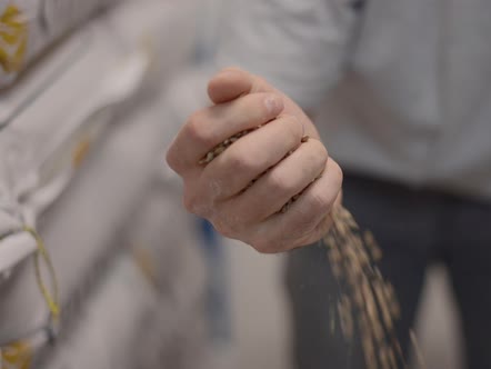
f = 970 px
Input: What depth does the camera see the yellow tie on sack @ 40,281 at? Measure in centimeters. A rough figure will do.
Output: 74 cm
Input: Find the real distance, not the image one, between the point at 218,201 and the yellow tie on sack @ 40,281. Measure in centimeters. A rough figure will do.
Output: 18 cm
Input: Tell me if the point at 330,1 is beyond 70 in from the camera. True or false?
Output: false
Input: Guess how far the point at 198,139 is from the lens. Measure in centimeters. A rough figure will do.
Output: 63 cm
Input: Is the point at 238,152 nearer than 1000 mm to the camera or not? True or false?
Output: true
